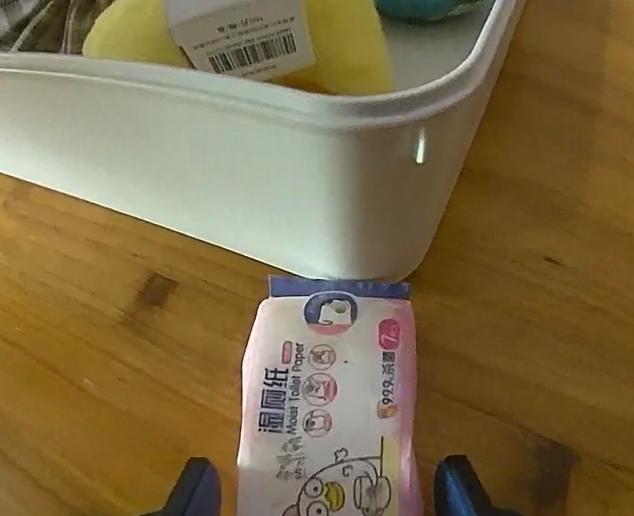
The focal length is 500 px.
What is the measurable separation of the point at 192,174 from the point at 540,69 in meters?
0.153

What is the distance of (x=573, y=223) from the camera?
0.497 feet

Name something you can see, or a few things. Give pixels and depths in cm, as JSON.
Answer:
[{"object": "white bin", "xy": [176, 154], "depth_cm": 11.8}]

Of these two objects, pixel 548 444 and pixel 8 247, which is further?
pixel 8 247

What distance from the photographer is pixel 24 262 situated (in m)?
0.163

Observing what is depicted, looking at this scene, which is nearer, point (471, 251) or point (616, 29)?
point (471, 251)

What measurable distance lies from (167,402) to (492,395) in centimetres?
9.1

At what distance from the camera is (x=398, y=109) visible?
0.279ft

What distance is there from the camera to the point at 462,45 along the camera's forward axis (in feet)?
0.635

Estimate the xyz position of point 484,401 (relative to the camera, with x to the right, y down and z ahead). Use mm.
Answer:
(45, 38, 126)

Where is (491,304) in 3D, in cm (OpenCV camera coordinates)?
(5.1, 1.3, 13.9)

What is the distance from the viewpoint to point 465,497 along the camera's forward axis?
0.089 m

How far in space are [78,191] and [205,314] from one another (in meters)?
0.072

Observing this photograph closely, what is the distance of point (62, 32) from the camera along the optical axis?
17.1 cm

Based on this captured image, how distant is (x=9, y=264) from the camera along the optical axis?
0.163 meters

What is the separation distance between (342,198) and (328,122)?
0.024 m

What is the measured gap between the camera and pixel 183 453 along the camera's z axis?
0.420 feet

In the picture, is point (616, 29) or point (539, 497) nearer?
point (539, 497)
